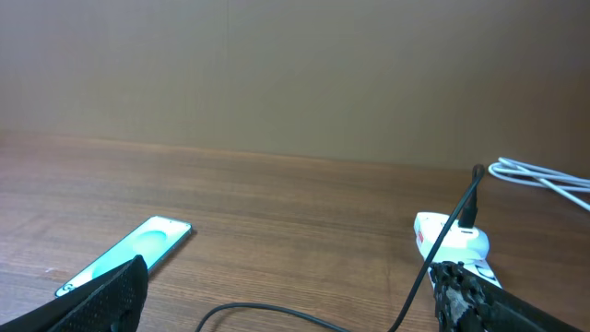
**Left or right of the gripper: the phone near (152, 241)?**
Left.

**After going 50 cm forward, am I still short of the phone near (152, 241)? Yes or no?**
No.

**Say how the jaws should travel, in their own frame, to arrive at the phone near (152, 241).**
Left: 17.6 cm, then down: 16.9 cm, then forward: 22.6 cm.

